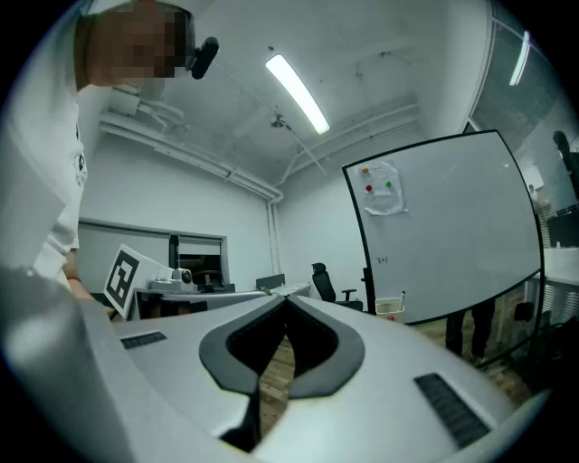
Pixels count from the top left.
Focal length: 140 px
- marker pixel: column 403, row 297
